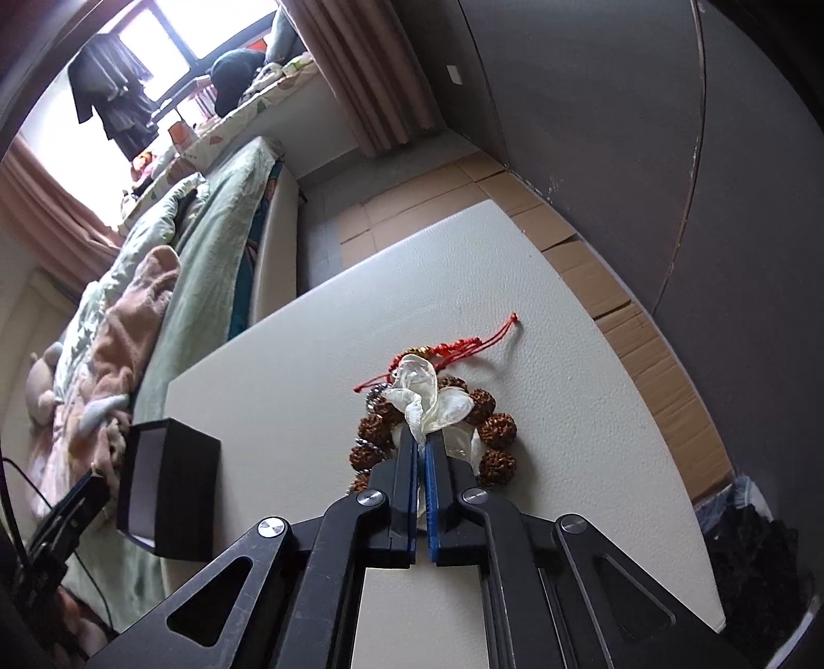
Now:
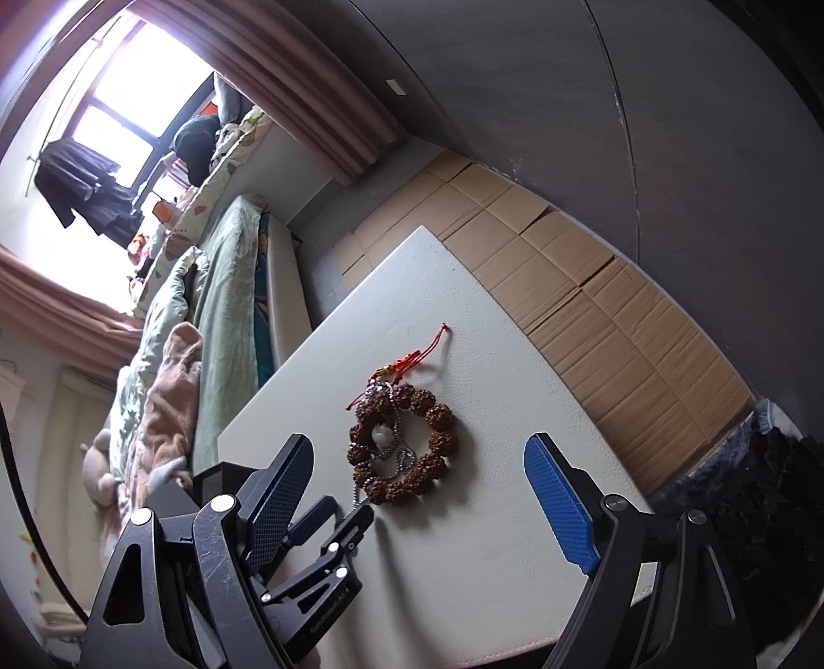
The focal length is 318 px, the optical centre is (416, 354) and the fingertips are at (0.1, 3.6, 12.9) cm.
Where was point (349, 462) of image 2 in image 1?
[351, 465]
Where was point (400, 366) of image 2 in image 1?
[447, 352]
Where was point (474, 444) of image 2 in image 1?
[535, 474]
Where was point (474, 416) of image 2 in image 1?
[540, 438]
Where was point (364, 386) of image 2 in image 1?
[388, 367]
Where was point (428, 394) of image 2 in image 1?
[489, 398]
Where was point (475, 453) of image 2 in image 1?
[534, 486]
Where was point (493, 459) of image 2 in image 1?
[556, 498]
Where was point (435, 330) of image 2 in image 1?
[500, 319]
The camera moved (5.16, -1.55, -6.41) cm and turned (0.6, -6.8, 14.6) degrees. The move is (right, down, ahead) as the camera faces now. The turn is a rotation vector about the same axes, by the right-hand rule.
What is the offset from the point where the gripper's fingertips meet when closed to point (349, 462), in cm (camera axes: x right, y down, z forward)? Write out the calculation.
Same point in image 1: (351, 465)
Lens distortion: small
With the camera's turn undone = (351, 465) rotated by (-0.6, 6.8, -14.6) degrees = (419, 475)
Shift in x = 419 − 349 = 70 px
Pixels from centre = 419 − 416 = 3 px
Depth = (focal length × move right − pixels from centre × move ahead) ÷ shift = (318 × 5.16 − 3 × (-6.41)) ÷ 70 = (1640.88 − (-19.23)) ÷ 70 = 1660.11 ÷ 70 = 23.7 cm
Right of the camera ≈ -5.3 cm
Down from the camera ≈ 8.5 cm
Offset = (right, down, depth) − fingertips = (-5.3, 8.5, 23.7) − (0.1, 3.6, 12.9) = (-5.4, 4.9, 10.8) cm
Would the fingertips close on that exact spot? no
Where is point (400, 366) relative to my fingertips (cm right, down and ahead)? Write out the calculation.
Same point in image 1: (447, 352)
Lens distortion: small
With the camera's turn undone = (447, 352) rotated by (-0.6, 6.8, -14.6) degrees = (484, 343)
Shift in x = 484 − 400 = 84 px
Pixels from centre = 484 − 416 = 68 px
Depth = (focal length × move right − pixels from centre × move ahead) ÷ shift = (318 × 5.16 − 68 × (-6.41)) ÷ 84 = (1640.88 − (-435.88)) ÷ 84 = 2076.76 ÷ 84 = 24.7 cm
Right of the camera = (x − centre x) × depth ÷ focal length = (400 − 416) × 24.7 ÷ 318 = -1.2 cm
Down from the camera = (y − centre y) × depth ÷ focal length = (366 − 354) × 24.7 ÷ 318 = 0.9 cm
Offset = (right, down, depth) − fingertips = (-1.2, 0.9, 24.7) − (0.1, 3.6, 12.9) = (-1.3, -2.7, 11.8) cm
Would the fingertips close on that exact spot? no
